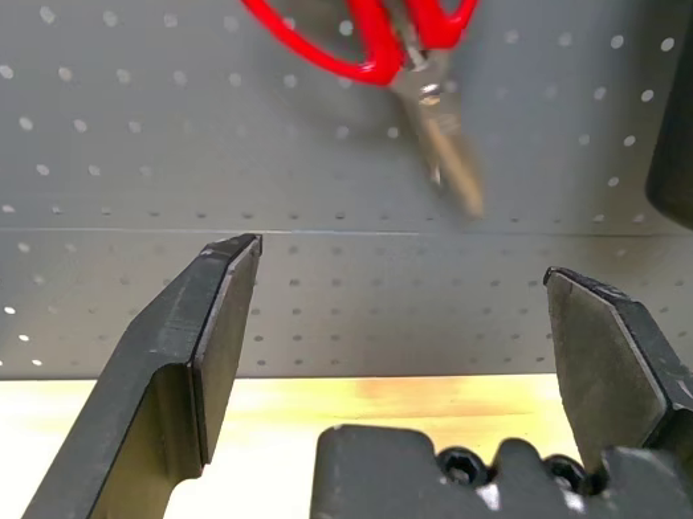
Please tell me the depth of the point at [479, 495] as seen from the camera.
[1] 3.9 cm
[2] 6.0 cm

2

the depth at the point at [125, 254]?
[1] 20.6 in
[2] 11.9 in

2

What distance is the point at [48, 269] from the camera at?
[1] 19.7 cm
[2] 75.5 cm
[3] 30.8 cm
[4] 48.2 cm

3

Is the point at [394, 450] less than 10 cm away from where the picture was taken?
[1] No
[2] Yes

2

